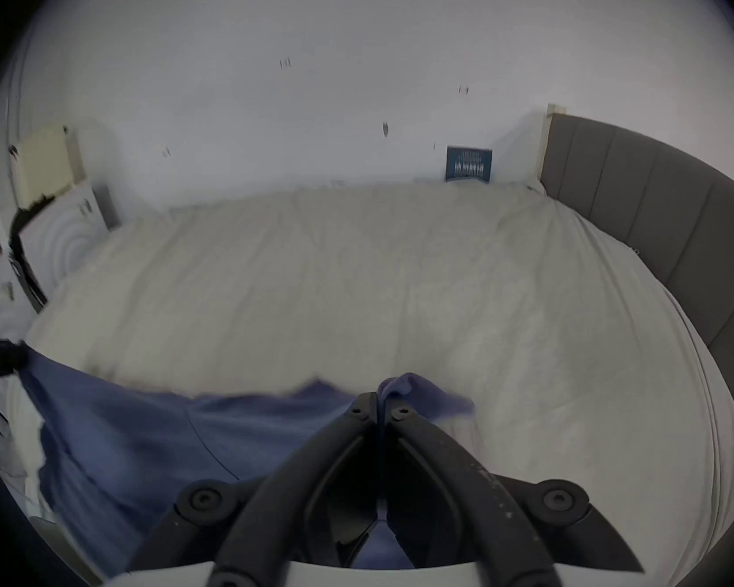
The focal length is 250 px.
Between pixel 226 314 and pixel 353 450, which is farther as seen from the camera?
pixel 226 314

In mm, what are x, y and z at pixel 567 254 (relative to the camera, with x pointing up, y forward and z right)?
(73, 377, 384)

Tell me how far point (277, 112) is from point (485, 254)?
2.790 feet

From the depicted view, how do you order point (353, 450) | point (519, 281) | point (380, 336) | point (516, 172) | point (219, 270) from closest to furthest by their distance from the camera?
1. point (353, 450)
2. point (380, 336)
3. point (519, 281)
4. point (219, 270)
5. point (516, 172)

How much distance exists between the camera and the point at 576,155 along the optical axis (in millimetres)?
482

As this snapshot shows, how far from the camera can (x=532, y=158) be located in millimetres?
742

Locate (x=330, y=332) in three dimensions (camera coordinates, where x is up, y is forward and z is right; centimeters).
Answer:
(-4.9, 31.2, -4.6)

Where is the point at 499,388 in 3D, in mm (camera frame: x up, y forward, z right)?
(-102, 231, 139)

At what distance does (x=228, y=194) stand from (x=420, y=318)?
1.012m

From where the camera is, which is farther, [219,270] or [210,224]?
[210,224]

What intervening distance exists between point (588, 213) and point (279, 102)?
41.19 inches

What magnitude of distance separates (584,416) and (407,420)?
0.836 feet

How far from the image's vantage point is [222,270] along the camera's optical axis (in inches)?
17.08

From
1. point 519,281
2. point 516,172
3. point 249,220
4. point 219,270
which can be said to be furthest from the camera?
point 516,172

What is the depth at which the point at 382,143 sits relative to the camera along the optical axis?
789mm

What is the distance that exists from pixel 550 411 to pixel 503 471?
0.274 feet

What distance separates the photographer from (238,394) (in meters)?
0.252

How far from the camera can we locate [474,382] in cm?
24.2

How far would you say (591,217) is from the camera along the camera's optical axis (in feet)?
1.510

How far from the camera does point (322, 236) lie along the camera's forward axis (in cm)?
49.7

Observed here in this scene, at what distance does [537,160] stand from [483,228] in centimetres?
59.3

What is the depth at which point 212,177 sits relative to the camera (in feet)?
2.875

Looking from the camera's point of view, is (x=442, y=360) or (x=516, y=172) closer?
(x=442, y=360)
